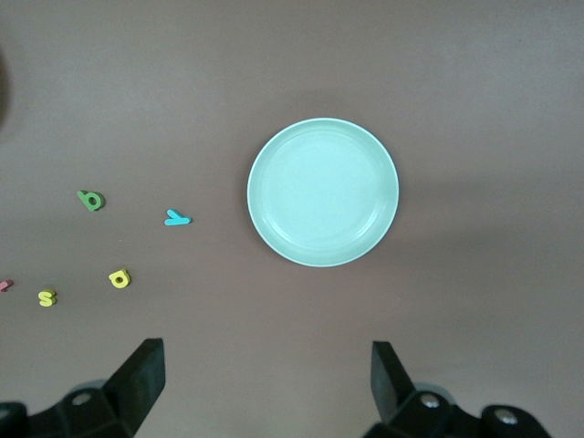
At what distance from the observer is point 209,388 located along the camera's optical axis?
0.57 m

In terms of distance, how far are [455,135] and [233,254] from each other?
1.136ft

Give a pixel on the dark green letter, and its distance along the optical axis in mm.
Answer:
(92, 200), 491 mm

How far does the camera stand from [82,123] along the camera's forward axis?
0.47 meters

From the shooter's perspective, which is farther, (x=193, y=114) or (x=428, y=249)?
(x=428, y=249)

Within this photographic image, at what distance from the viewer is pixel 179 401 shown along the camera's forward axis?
1.902 feet

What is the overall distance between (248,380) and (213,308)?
13.7cm

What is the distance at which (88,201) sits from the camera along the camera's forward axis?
1.592 ft

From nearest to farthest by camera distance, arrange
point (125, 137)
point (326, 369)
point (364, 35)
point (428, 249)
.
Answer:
1. point (364, 35)
2. point (125, 137)
3. point (428, 249)
4. point (326, 369)

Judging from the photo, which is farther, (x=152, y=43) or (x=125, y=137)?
(x=125, y=137)

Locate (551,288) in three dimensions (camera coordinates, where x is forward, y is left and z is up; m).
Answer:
(0.522, -0.385, -0.102)

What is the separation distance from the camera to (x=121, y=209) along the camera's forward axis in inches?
19.50

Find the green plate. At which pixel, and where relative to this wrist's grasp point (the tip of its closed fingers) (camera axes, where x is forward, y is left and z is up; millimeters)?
(324, 192), offset (319, -52, 98)

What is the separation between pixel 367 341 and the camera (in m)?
0.55

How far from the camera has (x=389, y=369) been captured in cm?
12.3

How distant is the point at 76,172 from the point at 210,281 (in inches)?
9.40

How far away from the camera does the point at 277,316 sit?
537mm

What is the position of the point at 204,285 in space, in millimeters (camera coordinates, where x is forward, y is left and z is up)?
(525, 133, -96)

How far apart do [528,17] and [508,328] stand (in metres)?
0.43

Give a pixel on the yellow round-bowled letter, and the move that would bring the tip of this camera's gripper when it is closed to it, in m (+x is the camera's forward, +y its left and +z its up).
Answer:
(119, 278), offset (0.358, 0.248, -0.027)
